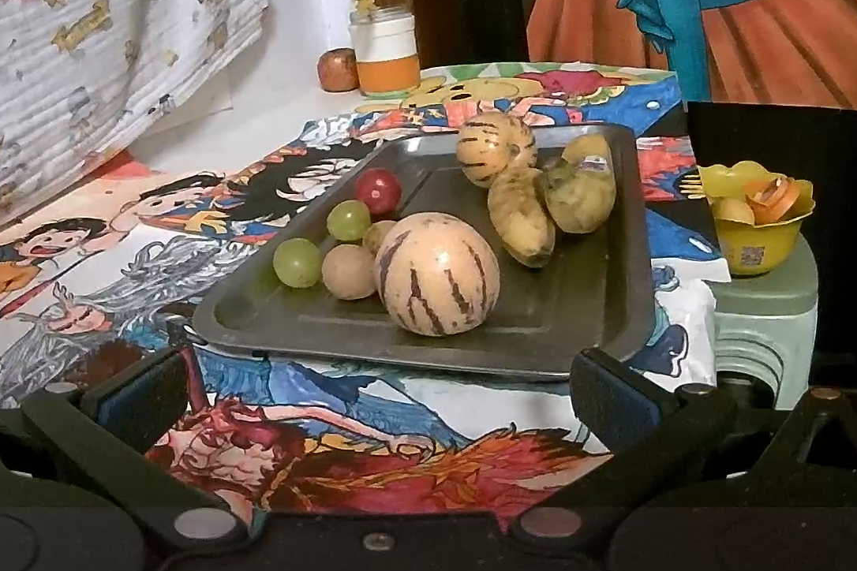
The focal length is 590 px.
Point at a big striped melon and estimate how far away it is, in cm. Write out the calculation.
Pixel: (436, 274)
Endpoints: (430, 212), (445, 335)
Span in pixels = sqrt((445 - 430)**2 + (335 - 212)**2) = 124 px
Actual span ~ 4.8 cm
Depth = focal length * actual span / span in pixels = 590 * 4.8 / 124 = 22.8 cm
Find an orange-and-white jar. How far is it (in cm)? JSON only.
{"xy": [387, 54], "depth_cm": 68.5}
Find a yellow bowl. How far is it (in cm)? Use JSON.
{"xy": [760, 239], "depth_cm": 59.9}
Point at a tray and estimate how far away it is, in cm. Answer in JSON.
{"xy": [600, 292], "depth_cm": 24.3}
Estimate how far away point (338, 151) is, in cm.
52.1
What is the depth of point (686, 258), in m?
0.250
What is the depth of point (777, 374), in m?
0.625
